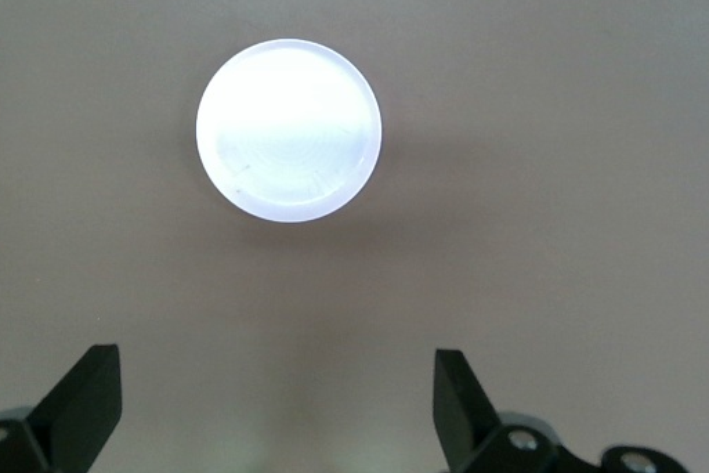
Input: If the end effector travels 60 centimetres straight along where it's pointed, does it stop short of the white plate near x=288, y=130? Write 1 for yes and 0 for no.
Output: 0
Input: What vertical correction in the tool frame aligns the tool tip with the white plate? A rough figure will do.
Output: 5 centimetres up relative to the gripper axis.
